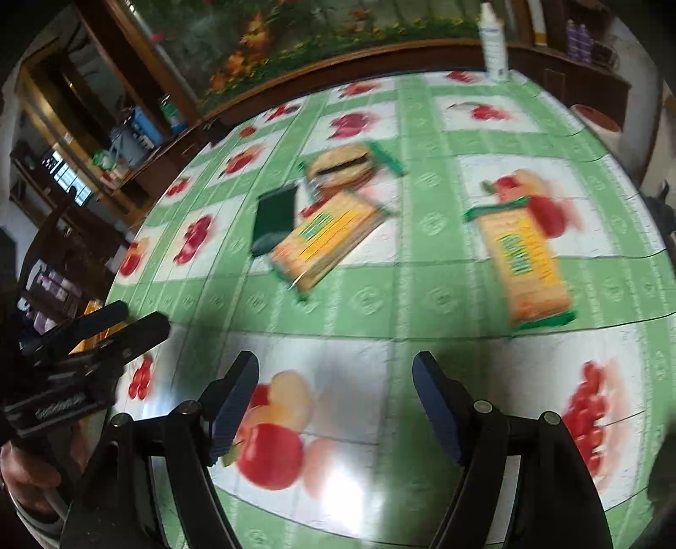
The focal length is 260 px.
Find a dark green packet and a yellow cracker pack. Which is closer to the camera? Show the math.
Dark green packet: at (275, 216), depth ≈ 26.2 cm
Yellow cracker pack: at (325, 241), depth ≈ 19.9 cm
Depths: 19.9 < 26.2
Closer: yellow cracker pack
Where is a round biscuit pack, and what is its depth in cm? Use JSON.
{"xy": [342, 167], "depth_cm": 24.6}
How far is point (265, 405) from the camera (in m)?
0.167
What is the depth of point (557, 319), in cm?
11.4
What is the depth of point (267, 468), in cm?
14.1
